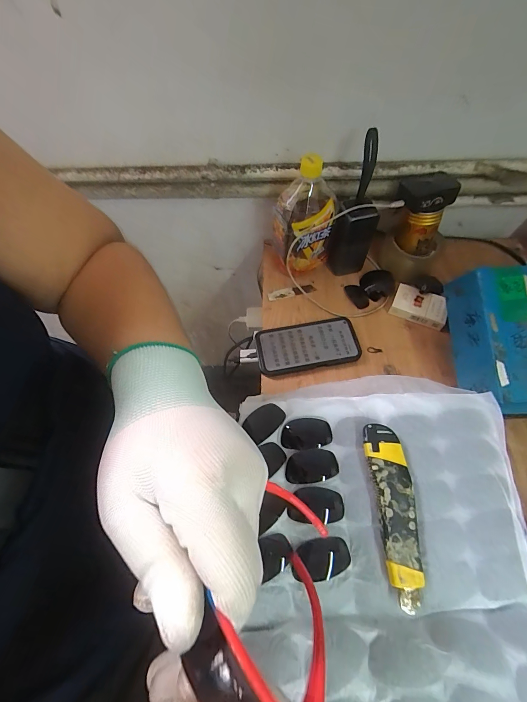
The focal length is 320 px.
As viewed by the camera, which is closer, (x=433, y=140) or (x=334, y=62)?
(x=334, y=62)

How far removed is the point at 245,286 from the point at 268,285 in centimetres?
20.9

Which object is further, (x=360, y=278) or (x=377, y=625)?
(x=360, y=278)

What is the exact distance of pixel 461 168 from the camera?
52.5 centimetres

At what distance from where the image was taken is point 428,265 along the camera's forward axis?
567 millimetres

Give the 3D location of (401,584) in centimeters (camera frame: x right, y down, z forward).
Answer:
(12.1, 20.5, 28.2)

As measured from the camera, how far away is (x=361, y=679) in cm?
26.3

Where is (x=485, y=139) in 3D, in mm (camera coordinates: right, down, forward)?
(378, -361, 548)

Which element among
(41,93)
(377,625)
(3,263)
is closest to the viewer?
(3,263)

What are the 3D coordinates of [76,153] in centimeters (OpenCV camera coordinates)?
(-32.0, -33.8, 54.9)

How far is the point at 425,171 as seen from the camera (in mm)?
523

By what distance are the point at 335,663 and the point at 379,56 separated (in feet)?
1.830

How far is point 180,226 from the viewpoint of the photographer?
0.645m

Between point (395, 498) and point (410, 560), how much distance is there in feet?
0.167

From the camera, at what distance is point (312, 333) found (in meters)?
0.535

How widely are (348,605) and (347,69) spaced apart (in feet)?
1.827

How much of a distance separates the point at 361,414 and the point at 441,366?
0.242m

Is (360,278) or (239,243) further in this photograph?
(239,243)

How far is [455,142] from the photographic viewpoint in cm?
54.9

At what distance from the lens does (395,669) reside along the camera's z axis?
0.263 m

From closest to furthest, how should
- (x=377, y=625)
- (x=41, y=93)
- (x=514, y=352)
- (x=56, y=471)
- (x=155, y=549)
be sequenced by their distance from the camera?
(x=155, y=549) < (x=56, y=471) < (x=377, y=625) < (x=514, y=352) < (x=41, y=93)

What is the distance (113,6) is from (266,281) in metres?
0.392

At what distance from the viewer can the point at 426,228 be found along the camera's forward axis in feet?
1.718
